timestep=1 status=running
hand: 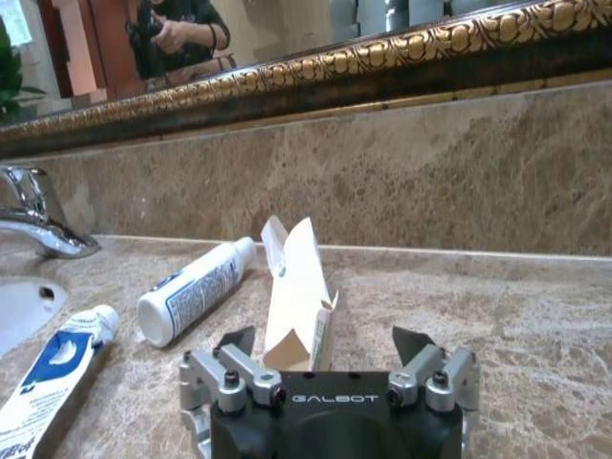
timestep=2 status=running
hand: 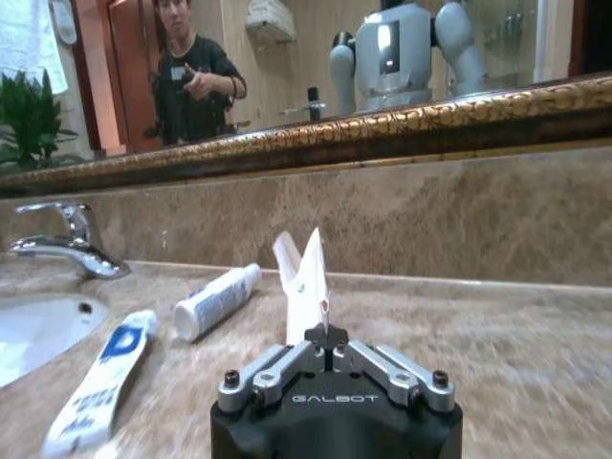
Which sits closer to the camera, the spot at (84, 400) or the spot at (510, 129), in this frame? Between the spot at (84, 400) and the spot at (510, 129), the one closer to the camera is the spot at (84, 400).
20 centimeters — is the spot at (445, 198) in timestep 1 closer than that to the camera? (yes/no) no
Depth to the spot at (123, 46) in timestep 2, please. Relative to the camera, the spot at (123, 46) in timestep 2 sits at a depth of 247.8 centimeters.
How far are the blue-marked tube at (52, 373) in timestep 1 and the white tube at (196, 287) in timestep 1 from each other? The real-world distance between the blue-marked tube at (52, 373) in timestep 1 and the white tube at (196, 287) in timestep 1 is approximately 11.1 centimeters.
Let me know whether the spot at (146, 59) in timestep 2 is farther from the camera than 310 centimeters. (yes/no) no
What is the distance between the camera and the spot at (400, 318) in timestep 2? The image puts the spot at (400, 318) in timestep 2 at a depth of 35.6 centimeters.
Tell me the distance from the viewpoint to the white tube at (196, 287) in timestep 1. The white tube at (196, 287) in timestep 1 sits 28.9 centimeters from the camera.
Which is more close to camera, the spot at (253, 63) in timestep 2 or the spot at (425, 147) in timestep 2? Of the spot at (253, 63) in timestep 2 and the spot at (425, 147) in timestep 2, the camera is closer to the spot at (425, 147) in timestep 2.
